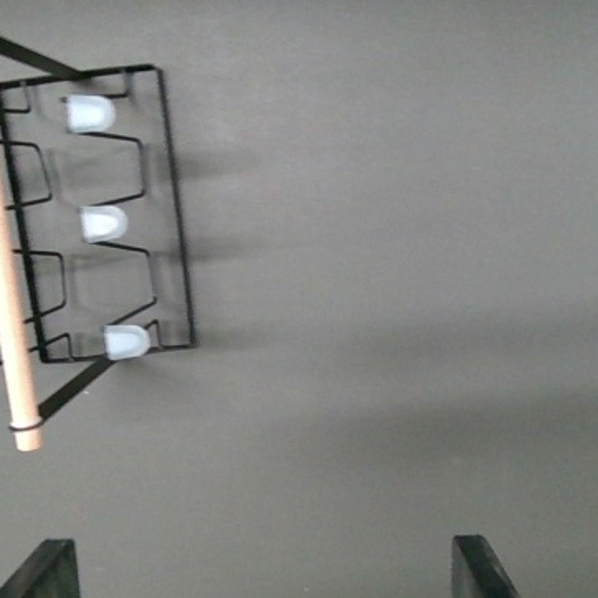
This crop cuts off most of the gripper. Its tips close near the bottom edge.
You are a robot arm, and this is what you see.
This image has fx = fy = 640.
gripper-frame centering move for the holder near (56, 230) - Left by 7.8 inches and up by 4.7 inches
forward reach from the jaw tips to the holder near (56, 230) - 14.8 inches
